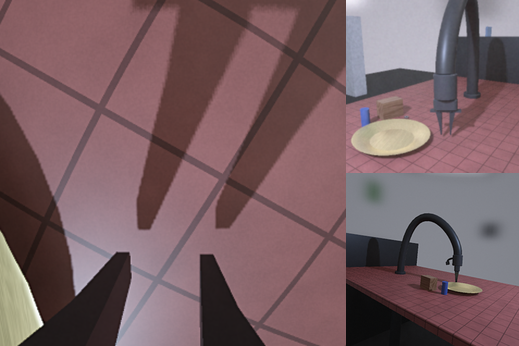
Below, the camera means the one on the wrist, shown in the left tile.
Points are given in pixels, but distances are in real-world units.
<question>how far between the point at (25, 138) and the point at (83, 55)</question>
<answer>around 3.7cm</answer>
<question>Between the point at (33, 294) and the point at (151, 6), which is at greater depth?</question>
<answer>the point at (33, 294)</answer>
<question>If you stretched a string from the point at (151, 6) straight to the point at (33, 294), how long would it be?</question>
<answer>around 12.6cm</answer>
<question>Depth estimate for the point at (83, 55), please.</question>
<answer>around 12.2cm</answer>
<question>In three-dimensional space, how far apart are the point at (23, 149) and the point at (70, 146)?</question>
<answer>around 1.9cm</answer>
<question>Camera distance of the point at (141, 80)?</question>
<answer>around 12.4cm</answer>
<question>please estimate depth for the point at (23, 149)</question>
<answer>around 13.2cm</answer>
